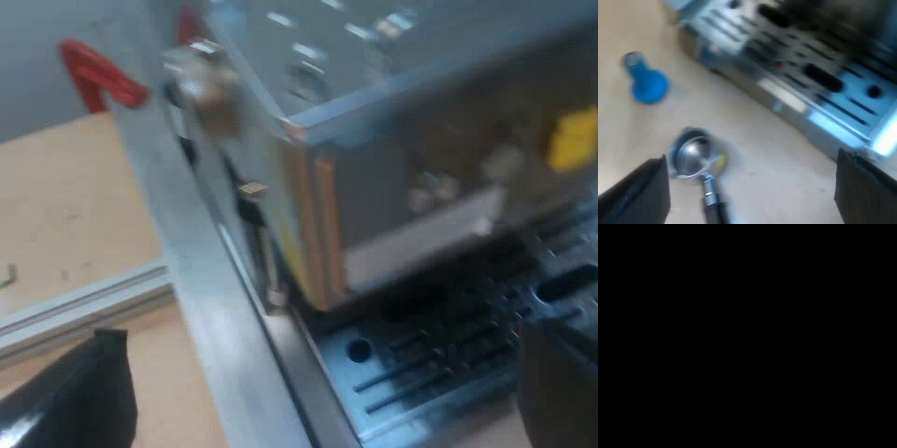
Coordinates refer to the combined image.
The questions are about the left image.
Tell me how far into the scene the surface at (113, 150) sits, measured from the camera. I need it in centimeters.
~60.9 cm
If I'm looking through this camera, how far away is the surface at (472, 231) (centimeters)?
~22.9 cm
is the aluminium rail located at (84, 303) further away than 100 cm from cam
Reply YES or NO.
NO
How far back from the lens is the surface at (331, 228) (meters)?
~0.191 m
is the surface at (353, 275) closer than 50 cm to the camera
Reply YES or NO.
YES
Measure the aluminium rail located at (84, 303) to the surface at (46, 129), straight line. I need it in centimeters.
~26.2 cm
